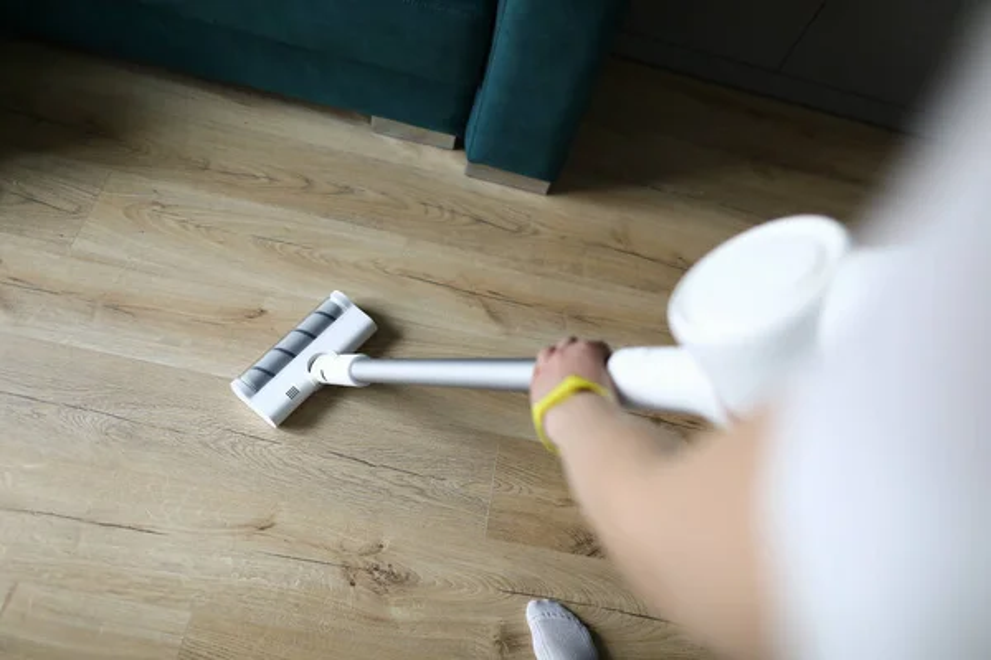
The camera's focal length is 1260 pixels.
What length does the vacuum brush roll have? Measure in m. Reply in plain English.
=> I make the vacuum brush roll about 0.24 meters.
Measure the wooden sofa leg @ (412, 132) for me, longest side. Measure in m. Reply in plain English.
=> 0.16 meters or so.
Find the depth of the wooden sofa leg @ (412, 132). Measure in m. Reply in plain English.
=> The camera is 2.39 meters from the wooden sofa leg @ (412, 132).
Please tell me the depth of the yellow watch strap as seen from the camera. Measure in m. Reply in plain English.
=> Close to 1.33 meters.
